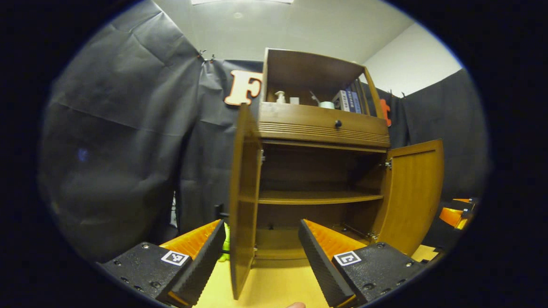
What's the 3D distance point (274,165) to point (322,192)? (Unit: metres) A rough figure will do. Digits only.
0.29
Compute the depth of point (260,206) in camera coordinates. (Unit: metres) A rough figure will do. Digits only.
0.78
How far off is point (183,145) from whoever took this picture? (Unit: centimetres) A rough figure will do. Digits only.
62
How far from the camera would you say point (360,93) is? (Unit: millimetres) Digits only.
692
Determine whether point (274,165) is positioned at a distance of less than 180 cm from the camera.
Yes.
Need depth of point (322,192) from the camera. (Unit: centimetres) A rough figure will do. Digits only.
65
